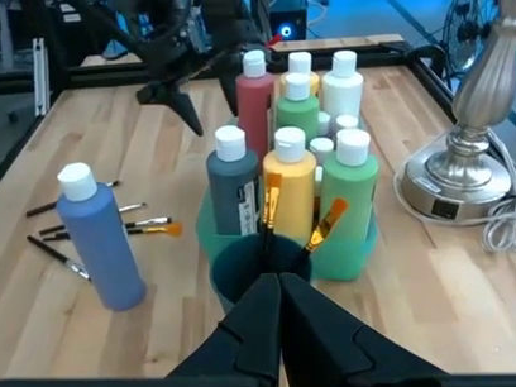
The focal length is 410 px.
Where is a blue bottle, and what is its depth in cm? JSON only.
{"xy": [87, 204], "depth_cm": 34.6}
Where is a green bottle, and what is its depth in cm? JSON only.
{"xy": [297, 105], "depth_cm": 46.7}
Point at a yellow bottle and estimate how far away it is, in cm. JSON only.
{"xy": [290, 162], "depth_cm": 36.8}
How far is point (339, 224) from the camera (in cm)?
38.9
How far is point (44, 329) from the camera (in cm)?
42.4
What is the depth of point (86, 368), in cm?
38.8
